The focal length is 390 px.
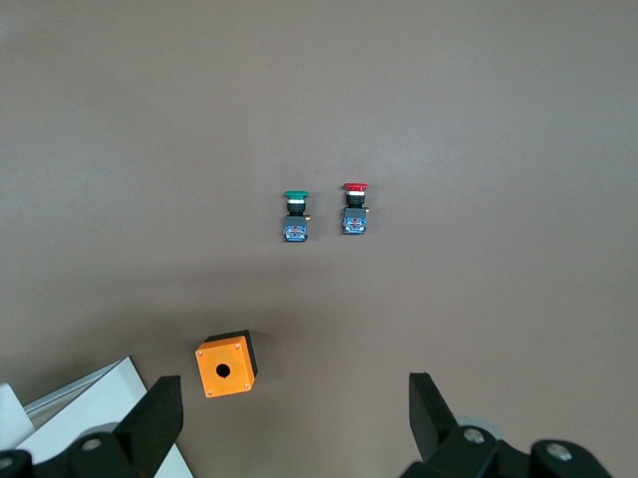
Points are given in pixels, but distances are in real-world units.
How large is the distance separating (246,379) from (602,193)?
2.061 ft

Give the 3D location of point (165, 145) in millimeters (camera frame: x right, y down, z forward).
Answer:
(-249, -152, 615)

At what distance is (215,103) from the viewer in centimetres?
60.5

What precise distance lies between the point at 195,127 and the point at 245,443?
0.541m

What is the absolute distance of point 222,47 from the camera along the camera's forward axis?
595mm

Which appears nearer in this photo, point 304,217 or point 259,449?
point 304,217

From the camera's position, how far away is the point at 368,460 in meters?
0.665

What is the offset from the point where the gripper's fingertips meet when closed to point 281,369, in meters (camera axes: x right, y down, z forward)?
(-0.056, 0.159, 0.487)

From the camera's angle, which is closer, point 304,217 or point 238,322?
point 304,217

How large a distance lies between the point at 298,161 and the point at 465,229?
0.287m

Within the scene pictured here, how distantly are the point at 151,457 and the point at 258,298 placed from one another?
0.518 metres

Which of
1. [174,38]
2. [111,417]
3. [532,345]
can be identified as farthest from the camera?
[532,345]

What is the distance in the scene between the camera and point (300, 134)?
60.7 cm

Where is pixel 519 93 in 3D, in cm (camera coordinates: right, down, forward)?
(30.6, -22.8, 59.0)

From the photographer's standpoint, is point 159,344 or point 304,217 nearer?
point 304,217

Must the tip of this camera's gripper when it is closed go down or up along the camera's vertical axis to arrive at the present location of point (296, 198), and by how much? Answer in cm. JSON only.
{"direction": "up", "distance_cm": 12.4}

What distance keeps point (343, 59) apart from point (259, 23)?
0.140 m

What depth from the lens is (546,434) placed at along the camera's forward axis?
2.133 ft

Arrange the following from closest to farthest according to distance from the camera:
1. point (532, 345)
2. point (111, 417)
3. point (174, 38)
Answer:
1. point (111, 417)
2. point (174, 38)
3. point (532, 345)

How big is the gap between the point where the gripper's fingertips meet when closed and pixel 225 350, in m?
0.451

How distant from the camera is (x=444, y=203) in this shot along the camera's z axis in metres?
0.613

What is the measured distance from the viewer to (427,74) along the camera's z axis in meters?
0.591

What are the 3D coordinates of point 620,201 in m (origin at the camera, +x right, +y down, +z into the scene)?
(0.473, -0.062, 0.604)

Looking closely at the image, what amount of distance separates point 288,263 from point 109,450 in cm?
53.0

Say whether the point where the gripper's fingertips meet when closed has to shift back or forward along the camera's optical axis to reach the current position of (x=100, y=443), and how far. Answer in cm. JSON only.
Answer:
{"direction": "back", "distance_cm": 6.0}

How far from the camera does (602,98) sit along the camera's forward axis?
1.925 ft

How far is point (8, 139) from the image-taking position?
620mm
